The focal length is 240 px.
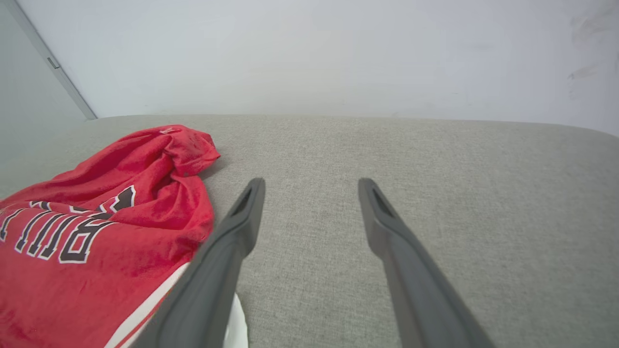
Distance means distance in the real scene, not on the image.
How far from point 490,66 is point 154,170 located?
616mm

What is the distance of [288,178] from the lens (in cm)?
28.0

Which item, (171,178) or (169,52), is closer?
(171,178)

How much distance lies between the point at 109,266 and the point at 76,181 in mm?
160

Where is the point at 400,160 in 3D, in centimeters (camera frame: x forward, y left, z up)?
(28.9, -11.3, 1.3)

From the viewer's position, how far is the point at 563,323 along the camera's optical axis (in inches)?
5.77

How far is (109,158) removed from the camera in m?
0.279

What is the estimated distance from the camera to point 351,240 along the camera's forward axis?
20.8 cm

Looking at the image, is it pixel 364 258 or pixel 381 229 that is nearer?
pixel 381 229

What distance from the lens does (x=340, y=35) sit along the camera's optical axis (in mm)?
495

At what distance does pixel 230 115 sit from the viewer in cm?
46.6

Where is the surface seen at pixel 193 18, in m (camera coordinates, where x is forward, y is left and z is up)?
(0.542, 0.270, 0.357)

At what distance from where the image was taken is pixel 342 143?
33.1 centimetres

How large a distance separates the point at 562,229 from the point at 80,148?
26.75 inches

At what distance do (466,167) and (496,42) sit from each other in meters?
0.347

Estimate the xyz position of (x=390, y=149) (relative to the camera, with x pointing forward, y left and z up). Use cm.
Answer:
(31.0, -10.7, 2.8)

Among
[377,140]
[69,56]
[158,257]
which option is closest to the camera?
[158,257]

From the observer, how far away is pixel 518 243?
192 mm

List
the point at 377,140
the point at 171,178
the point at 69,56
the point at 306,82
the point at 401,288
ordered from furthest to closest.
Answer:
1. the point at 69,56
2. the point at 306,82
3. the point at 377,140
4. the point at 171,178
5. the point at 401,288

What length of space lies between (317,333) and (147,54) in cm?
77.6

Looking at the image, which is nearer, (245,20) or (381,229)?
(381,229)

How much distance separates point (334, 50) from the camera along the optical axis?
516 mm

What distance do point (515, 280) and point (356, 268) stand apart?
0.392 ft
